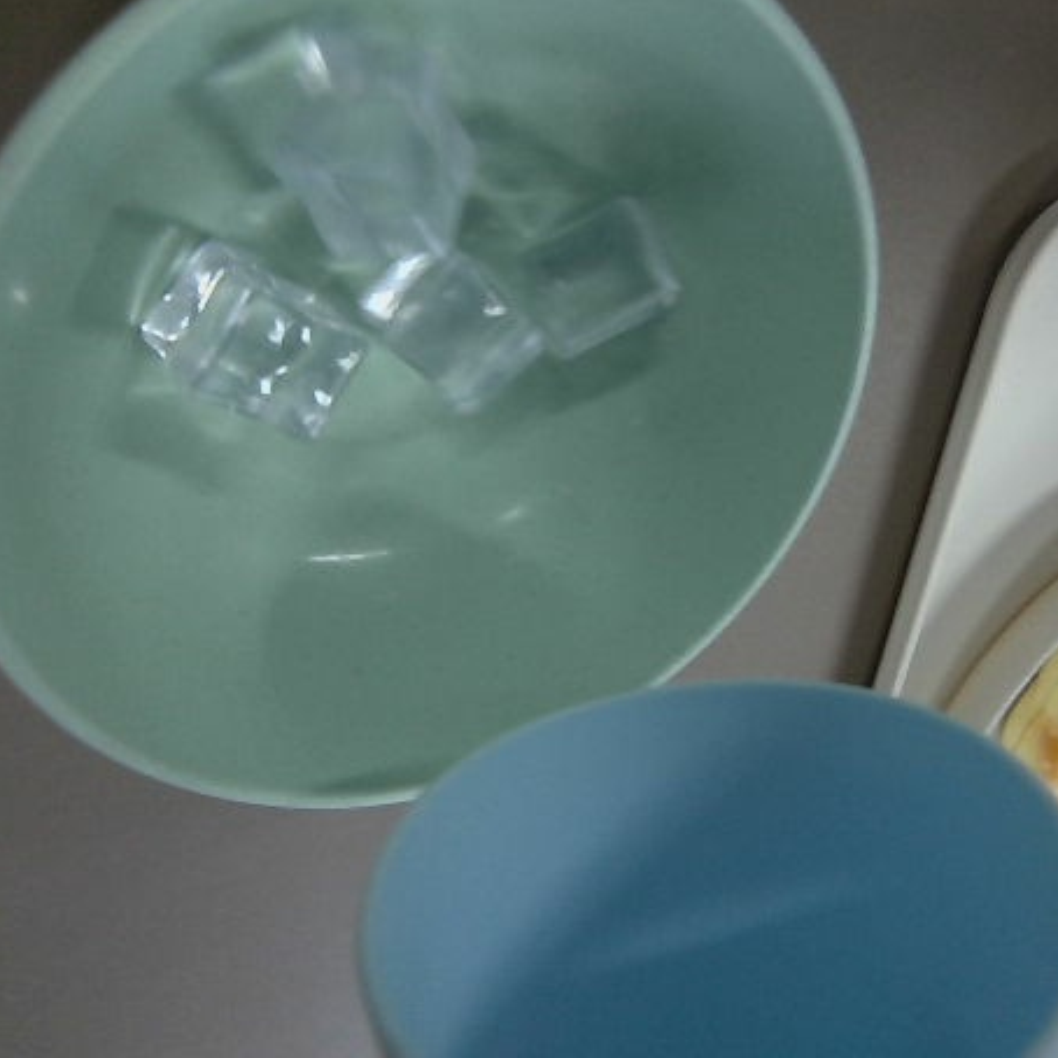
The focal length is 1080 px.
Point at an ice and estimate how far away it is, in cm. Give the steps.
Pixel: (241, 334)
Endpoints: (166, 288), (338, 392)
Size in pixels = √((338 − 166)² + (392 − 288)²) = 201 px
Real size ≈ 3.2 cm
Depth = focal length × real size ÷ size in pixels = 1080 × 3.2 ÷ 201 = 17.2 cm
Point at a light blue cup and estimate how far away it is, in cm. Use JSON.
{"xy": [765, 870], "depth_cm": 15.9}
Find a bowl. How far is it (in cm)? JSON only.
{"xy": [266, 616], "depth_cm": 19.3}
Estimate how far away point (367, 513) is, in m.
0.204
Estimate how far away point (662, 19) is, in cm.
16.3
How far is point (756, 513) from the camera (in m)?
0.212
